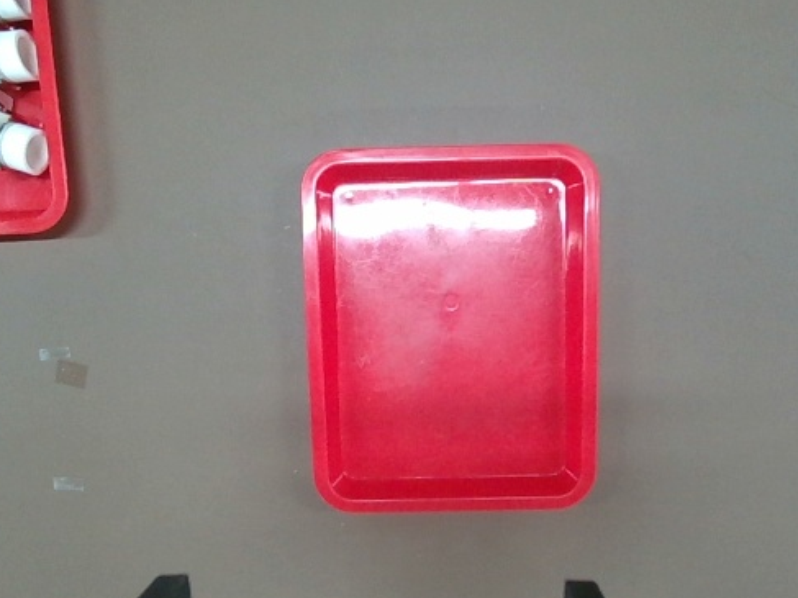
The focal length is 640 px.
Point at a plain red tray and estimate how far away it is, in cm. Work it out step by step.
Position in the image: (451, 258)
Endpoints: (449, 148), (457, 510)
Size in the image = √((457 - 449)² + (510 - 148)²) = 362 px
True size ≈ 32.9 cm
Depth = focal length × true size / size in the image = 640 × 32.9 / 362 = 58.2 cm
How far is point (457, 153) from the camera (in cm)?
55.7
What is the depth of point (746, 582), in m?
0.632
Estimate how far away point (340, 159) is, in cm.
55.7
